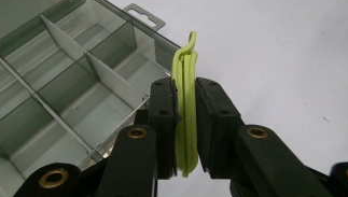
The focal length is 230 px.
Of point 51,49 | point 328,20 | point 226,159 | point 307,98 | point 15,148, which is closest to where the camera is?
point 226,159

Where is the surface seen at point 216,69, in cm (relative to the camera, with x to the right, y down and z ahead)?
(3.9, -2.7, 21.9)

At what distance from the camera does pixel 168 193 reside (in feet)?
0.544

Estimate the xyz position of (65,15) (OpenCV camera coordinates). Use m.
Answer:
(-0.102, -0.078, 0.215)

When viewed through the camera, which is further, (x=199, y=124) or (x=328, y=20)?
(x=328, y=20)

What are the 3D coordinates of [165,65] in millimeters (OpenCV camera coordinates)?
(-8, -29, 211)

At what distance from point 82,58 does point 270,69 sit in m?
0.164

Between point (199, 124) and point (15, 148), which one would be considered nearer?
point (199, 124)

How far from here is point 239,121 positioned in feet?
0.263

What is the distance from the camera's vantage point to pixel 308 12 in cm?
25.5

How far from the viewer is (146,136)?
7.1 centimetres

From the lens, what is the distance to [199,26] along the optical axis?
0.245 metres

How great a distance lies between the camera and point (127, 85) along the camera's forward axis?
163 mm

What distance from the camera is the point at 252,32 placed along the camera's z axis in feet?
0.790

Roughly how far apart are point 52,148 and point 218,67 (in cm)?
15.7

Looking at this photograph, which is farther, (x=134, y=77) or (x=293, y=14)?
(x=293, y=14)

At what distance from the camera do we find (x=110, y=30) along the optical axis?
234mm

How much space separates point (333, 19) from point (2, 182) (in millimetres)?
322

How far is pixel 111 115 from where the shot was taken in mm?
194

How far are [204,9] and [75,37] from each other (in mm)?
139

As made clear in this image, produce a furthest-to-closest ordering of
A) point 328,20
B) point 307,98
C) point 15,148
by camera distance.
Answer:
point 328,20
point 307,98
point 15,148

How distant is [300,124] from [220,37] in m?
0.110

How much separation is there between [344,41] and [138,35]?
0.203m
